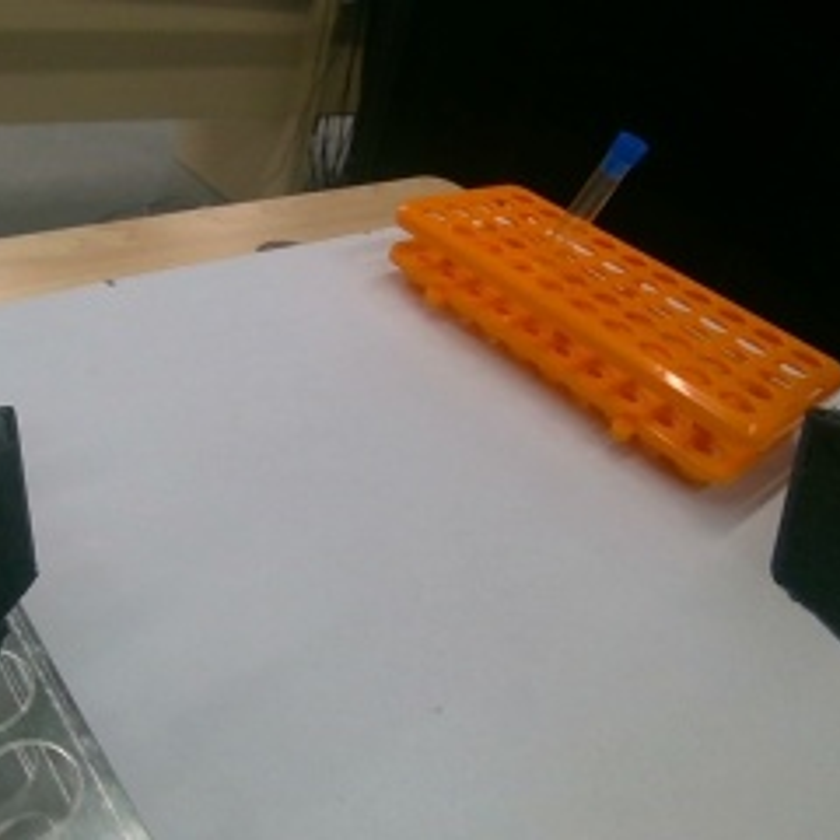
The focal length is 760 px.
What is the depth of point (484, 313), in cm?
43.8
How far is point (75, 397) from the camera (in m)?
0.338
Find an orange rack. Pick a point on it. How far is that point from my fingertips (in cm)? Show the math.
Where the fingertips would meet: pixel (388, 433), depth ≈ 11.2 cm
Orange rack: pixel (701, 379), depth ≈ 36.4 cm
Forward = object depth - fingertip depth = 36.4 - 11.2 = 25.2 cm
Right of the fingertips ≈ 17.3 cm
Down from the fingertips ≈ -2.1 cm
Distance = √(forward² + right² + down²) = √(25.2² + 17.3² + (-2.1)²) = 30.6 cm
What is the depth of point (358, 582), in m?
0.287
